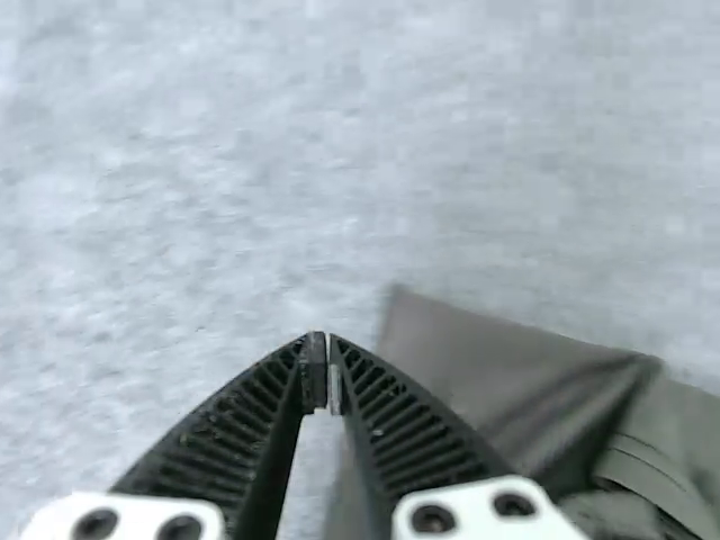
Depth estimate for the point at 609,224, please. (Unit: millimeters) 215
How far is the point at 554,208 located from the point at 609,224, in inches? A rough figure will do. 1
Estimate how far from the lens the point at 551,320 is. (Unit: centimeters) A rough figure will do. 22
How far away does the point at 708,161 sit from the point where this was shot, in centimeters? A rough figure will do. 21
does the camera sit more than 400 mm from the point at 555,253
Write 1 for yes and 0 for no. 0
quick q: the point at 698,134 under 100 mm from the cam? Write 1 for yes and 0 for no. 0
